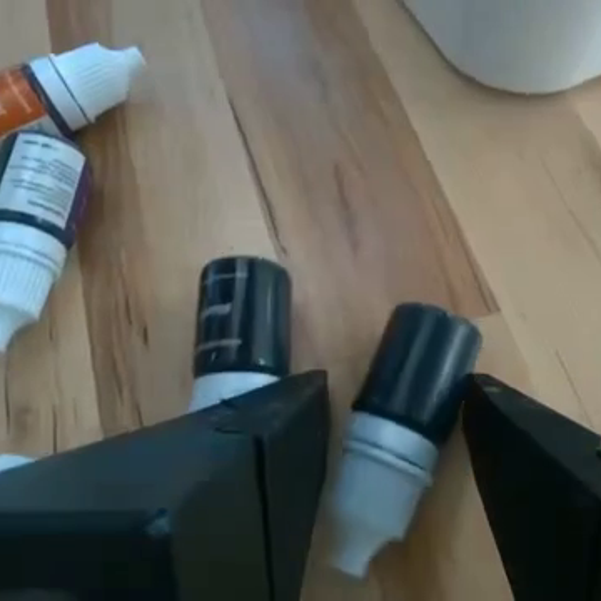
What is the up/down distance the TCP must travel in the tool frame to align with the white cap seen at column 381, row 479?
Down: 0.006m
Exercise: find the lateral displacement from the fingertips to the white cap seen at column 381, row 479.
Left: 0.005m
